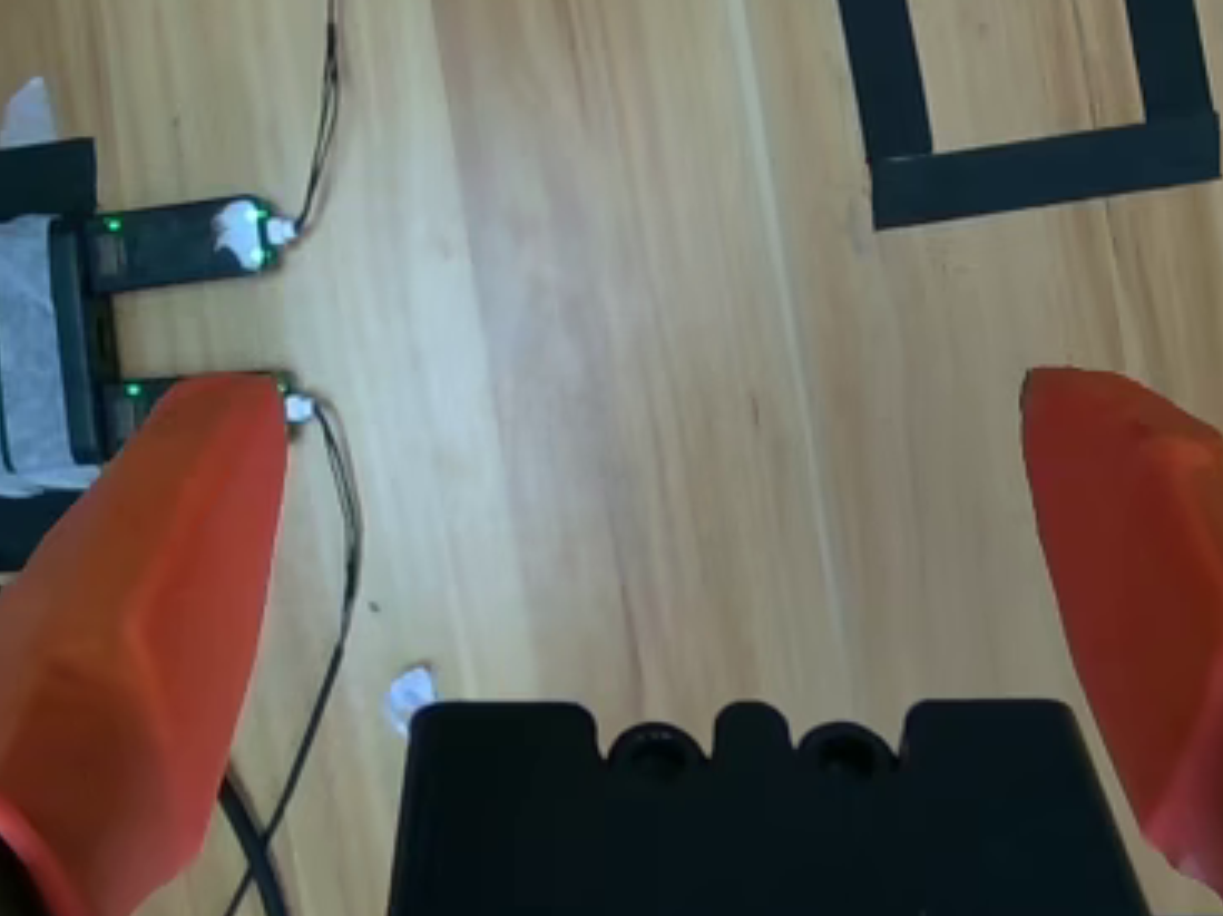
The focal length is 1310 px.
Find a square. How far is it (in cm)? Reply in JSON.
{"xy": [880, 55], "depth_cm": 38.6}
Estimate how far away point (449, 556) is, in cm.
39.3
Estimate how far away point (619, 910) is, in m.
0.070
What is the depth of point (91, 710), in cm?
9.7
